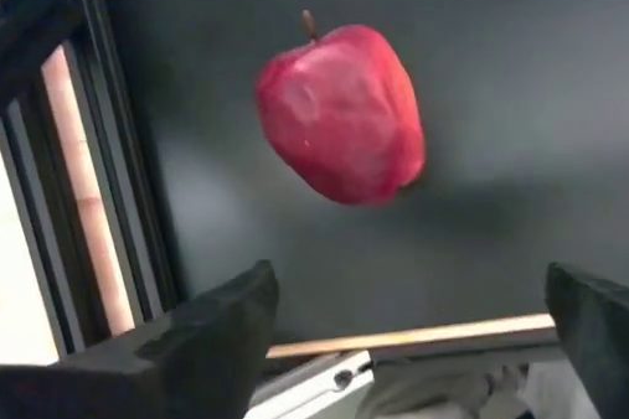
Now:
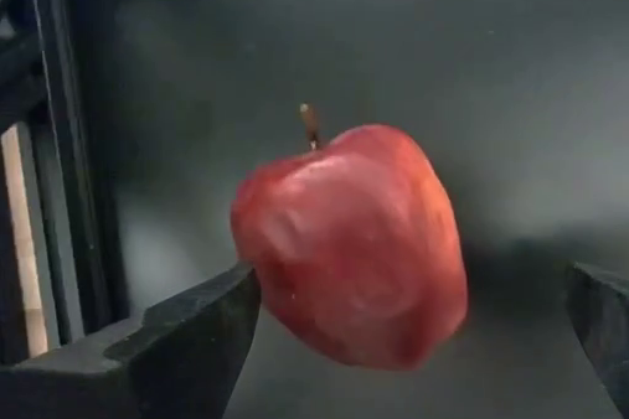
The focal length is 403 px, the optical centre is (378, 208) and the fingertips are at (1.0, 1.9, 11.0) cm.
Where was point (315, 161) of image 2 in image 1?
[315, 49]
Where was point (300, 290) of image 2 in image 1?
[311, 144]
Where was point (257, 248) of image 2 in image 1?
[278, 113]
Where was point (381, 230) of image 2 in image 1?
[364, 95]
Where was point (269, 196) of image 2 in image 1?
[285, 75]
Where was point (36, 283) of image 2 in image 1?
[93, 176]
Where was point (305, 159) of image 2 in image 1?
[308, 49]
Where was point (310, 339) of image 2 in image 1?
[314, 179]
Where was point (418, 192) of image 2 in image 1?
[388, 69]
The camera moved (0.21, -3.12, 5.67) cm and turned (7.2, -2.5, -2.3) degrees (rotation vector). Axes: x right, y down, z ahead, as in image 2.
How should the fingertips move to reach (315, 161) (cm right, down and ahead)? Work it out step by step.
In image 1: (315, 49)
Lens distortion: small
With the camera's turn undone = (315, 49) rotated by (-7.2, 2.5, 2.3) degrees = (340, 104)
Shift in y = 104 − 161 = -57 px
Pixels from centre = 104 − 208 = -104 px
Depth = (focal length × move down − pixels from centre × move ahead) / shift = (403 × (-3.12) − (-104) × 5.67) / (-57) = (-1257.36 − (-589.68)) / (-57) = -667.68 / (-57) = 11.7 cm
Right of the camera = (x − centre x) × depth / focal length = (315 − 378) × 11.7 / 403 = -1.8 cm
Down from the camera = (y − centre y) × depth / focal length = (161 − 208) × 11.7 / 403 = -1.4 cm
Offset = (right, down, depth) − fingertips = (-1.8, -1.4, 11.7) − (1.0, 1.9, 11.0) = (-2.8, -3.3, 0.7) cm
Between the fingers? no
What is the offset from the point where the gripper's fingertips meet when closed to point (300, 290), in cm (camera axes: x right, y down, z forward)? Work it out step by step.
In image 1: (311, 144)
Lens distortion: small
With the camera's turn undone = (311, 144) rotated by (-7.2, 2.5, 2.3) degrees = (331, 193)
Shift in y = 193 − 290 = -97 px
Pixels from centre = 193 − 208 = -15 px
Depth = (focal length × move down − pixels from centre × move ahead) / shift = (403 × (-3.12) − (-15) × 5.67) / (-97) = (-1257.36 − (-85.05)) / (-97) = -1172.31 / (-97) = 12.1 cm
Right of the camera = (x − centre x) × depth / focal length = (300 − 378) × 12.1 / 403 = -2.3 cm
Down from the camera = (y − centre y) × depth / focal length = (290 − 208) × 12.1 / 403 = 2.5 cm
Offset = (right, down, depth) − fingertips = (-2.3, 2.5, 12.1) − (1.0, 1.9, 11.0) = (-3.3, 0.6, 1.1) cm
Between the fingers? maybe
